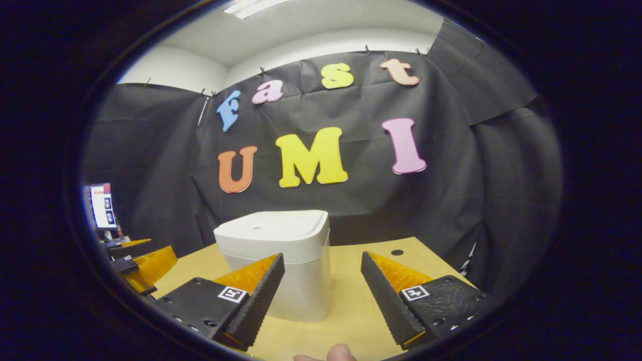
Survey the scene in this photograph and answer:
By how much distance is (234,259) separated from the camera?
22.3 cm

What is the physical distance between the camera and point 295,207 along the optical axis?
77.2cm

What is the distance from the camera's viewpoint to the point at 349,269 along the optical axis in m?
0.507

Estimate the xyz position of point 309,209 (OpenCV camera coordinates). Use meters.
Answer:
(-0.065, 0.128, 0.755)

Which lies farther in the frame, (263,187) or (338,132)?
(263,187)

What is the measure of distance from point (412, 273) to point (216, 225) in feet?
3.777

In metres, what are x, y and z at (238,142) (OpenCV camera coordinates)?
(-0.525, -0.309, 0.857)

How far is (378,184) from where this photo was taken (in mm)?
673

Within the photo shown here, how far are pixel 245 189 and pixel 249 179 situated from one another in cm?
7.2

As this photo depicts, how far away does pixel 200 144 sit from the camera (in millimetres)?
930

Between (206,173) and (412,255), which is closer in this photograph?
(412,255)

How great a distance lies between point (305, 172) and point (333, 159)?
153 mm

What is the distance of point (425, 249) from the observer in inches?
20.81

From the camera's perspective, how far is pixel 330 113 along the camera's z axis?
736 mm

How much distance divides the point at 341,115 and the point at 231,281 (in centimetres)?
82.0

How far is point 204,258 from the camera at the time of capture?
1.784ft

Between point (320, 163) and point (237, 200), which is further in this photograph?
point (237, 200)

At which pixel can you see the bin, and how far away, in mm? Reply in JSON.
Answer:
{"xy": [302, 278], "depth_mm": 212}
